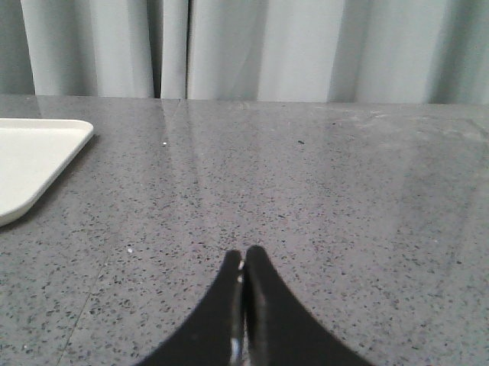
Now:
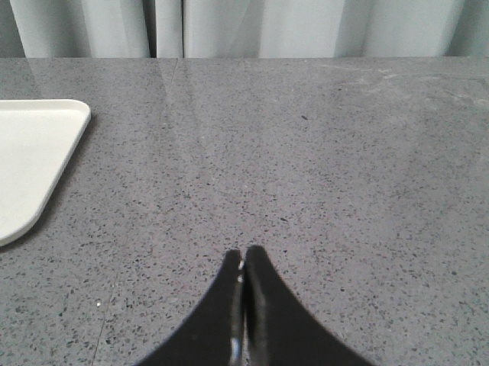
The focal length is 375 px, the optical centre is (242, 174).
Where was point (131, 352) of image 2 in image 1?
[116, 322]
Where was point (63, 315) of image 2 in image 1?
[46, 288]
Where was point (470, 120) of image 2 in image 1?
[461, 148]
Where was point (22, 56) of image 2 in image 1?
[32, 93]
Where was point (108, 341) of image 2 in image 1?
[91, 312]
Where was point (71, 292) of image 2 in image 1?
[57, 269]
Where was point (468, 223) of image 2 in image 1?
[469, 223]
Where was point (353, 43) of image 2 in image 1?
[345, 90]
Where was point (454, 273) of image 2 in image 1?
[459, 262]
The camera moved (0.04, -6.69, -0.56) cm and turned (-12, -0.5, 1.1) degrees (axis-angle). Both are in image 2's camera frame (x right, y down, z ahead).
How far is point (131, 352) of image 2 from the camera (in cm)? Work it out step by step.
Match in image 1: (116, 322)
Lens distortion: small
Without the rotation = (116, 322) rotated by (12, 0.5, -1.1) degrees = (129, 239)
Parallax in y = 239 − 352 = -113 px
Pixels from centre = 239 − 174 = 65 px
Depth = (focal length × move down − pixels from centre × move ahead) ÷ parallax = (375 × (-6.69) − 65 × (-0.56)) ÷ (-113) = (-2508.75 − (-36.4)) ÷ (-113) = -2472.35 ÷ (-113) = 21.9 cm
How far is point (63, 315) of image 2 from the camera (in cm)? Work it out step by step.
Match in image 1: (46, 288)
Lens distortion: small
Without the rotation = (46, 288) rotated by (12, 0.5, -1.1) degrees = (59, 209)
Parallax in y = 209 − 315 = -106 px
Pixels from centre = 209 − 174 = 35 px
Depth = (focal length × move down − pixels from centre × move ahead) ÷ parallax = (375 × (-6.69) − 35 × (-0.56)) ÷ (-106) = (-2508.75 − (-19.6)) ÷ (-106) = -2489.15 ÷ (-106) = 23.5 cm
